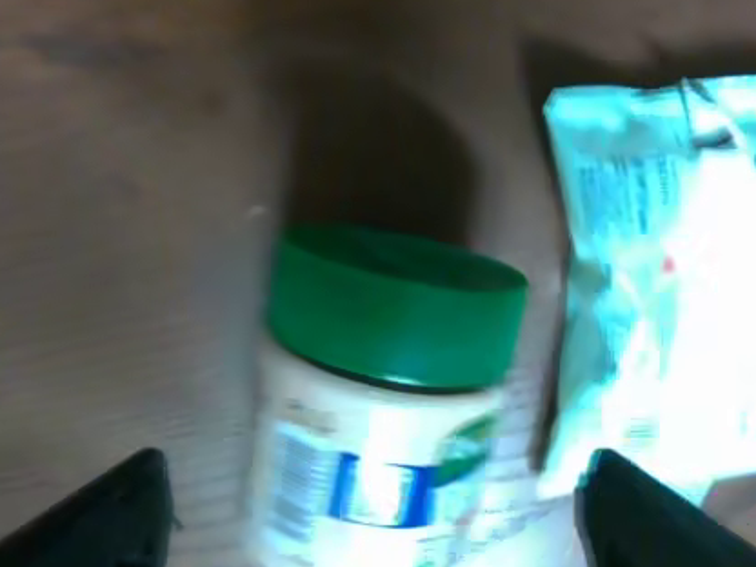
Q: Taking x as the pixel column, increasing rightward, which object would argmin over x return: the green-lidded plastic jar or the pale teal foil packet seen at x=698, y=160?
A: the green-lidded plastic jar
Q: Reading across the image the way English is read, which one comes earlier, the green-lidded plastic jar or the pale teal foil packet seen at x=698, y=160?
A: the green-lidded plastic jar
